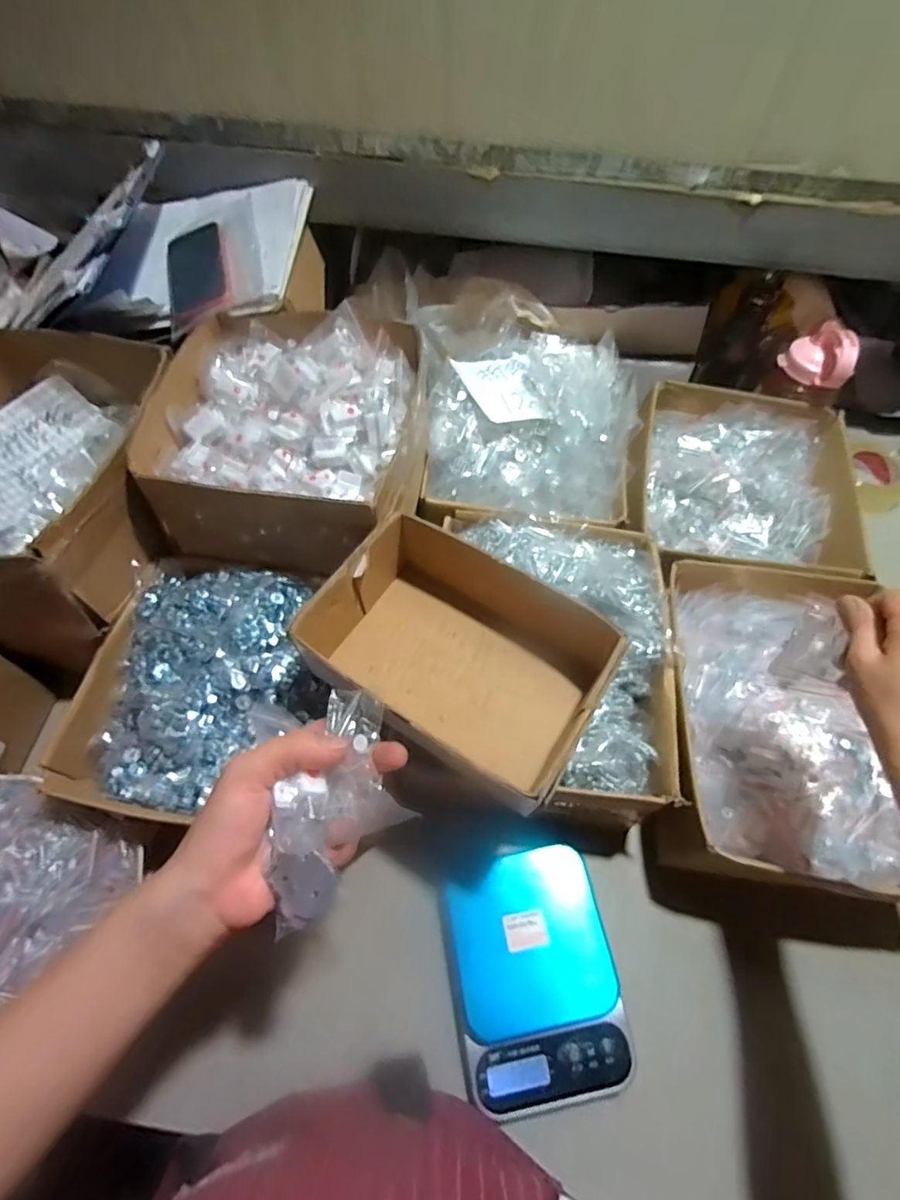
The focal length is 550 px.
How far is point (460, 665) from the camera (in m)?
0.46
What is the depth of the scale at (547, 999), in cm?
50.3
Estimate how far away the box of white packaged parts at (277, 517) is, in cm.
64.9
